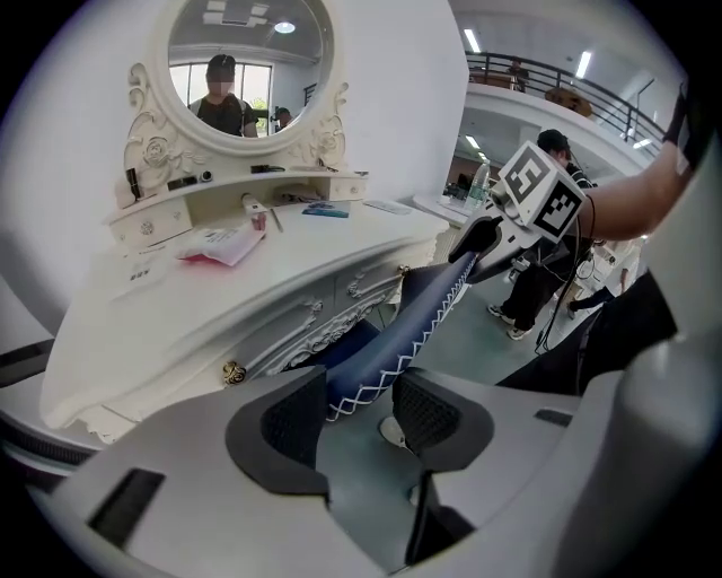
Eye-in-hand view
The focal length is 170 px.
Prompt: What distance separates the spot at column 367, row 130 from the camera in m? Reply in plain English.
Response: It's roughly 0.545 metres from the lens.

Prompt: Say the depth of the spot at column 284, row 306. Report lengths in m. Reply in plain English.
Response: Around 0.220 metres.

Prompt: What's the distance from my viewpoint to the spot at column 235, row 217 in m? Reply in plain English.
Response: Looks like 0.329 metres.

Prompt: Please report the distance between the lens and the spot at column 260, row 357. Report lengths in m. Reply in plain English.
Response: 0.225 metres, roughly.

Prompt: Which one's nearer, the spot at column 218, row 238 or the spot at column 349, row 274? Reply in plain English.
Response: The spot at column 218, row 238.

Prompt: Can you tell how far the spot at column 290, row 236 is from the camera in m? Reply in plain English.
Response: I'd estimate 0.278 metres.

